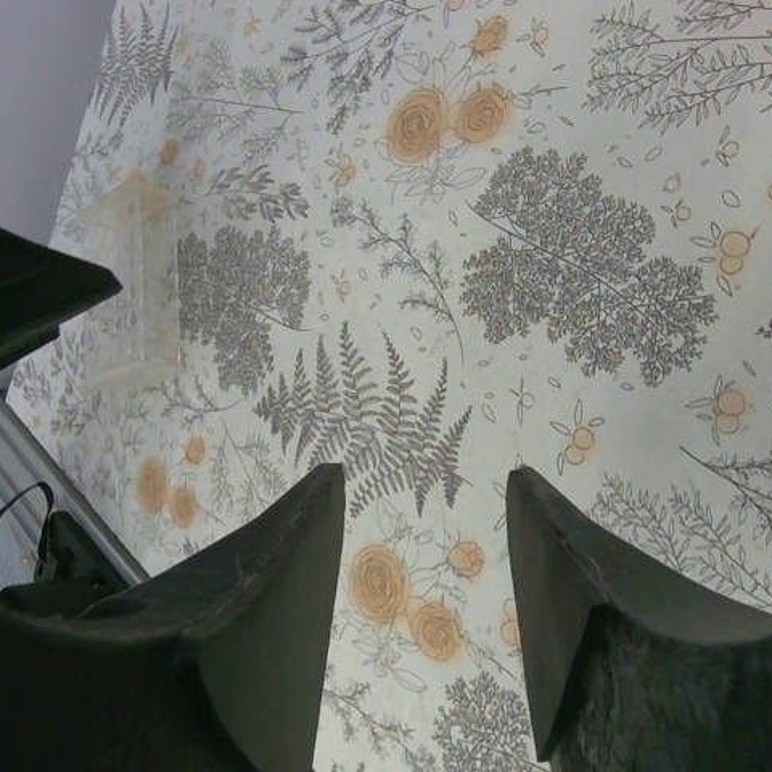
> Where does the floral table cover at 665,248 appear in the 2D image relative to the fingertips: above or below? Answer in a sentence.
In the 2D image, the floral table cover at 665,248 is above the fingertips.
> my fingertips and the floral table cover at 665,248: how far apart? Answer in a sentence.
Distance from the claw tips to the floral table cover at 665,248 is estimated at 17.8 cm.
